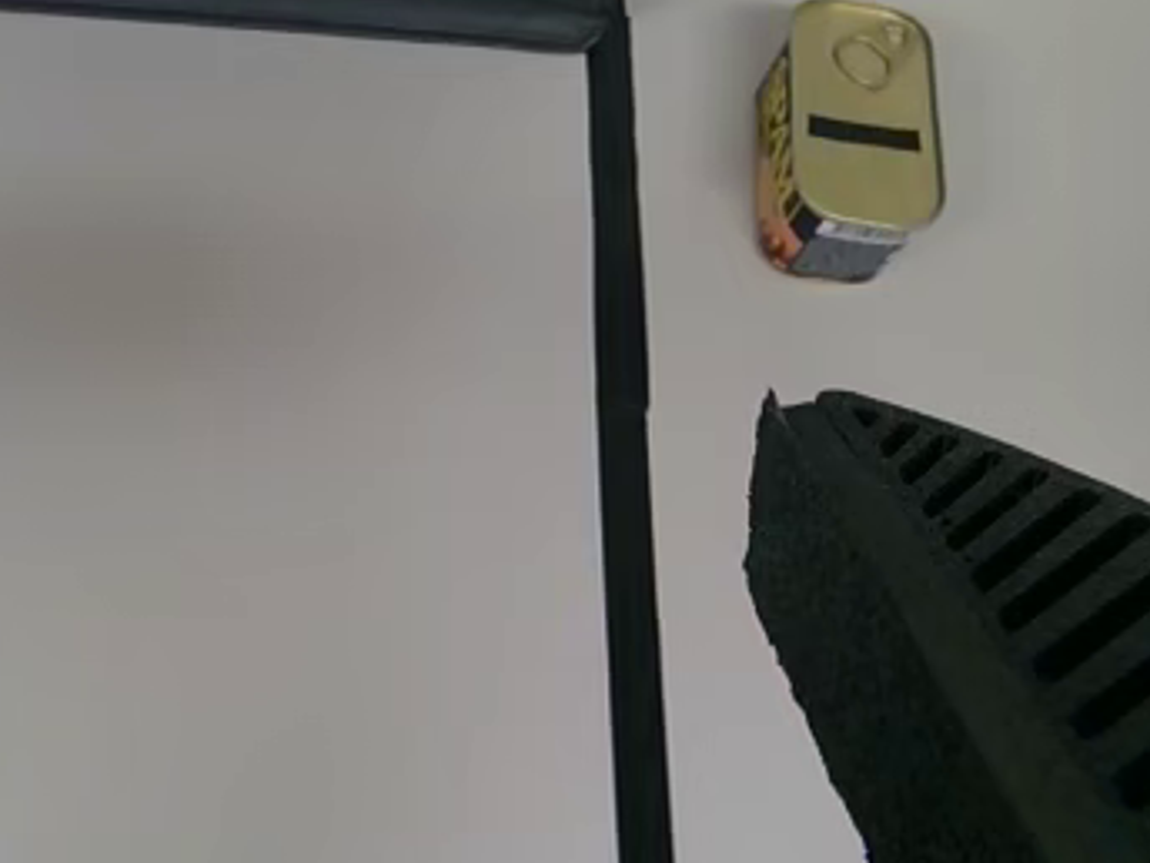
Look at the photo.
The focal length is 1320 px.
1. How wide is the gold tin seen at (850, 152), so I know how far to open the claw in millimetres? Roughly is fine.
65 millimetres
2. What is the distance between the camera and the gold tin seen at (850, 152) in millimetres? Roughly is fine.
477 millimetres
3. How long is the gold tin seen at (850, 152) in actual size in millimetres? Roughly is fine.
107 millimetres
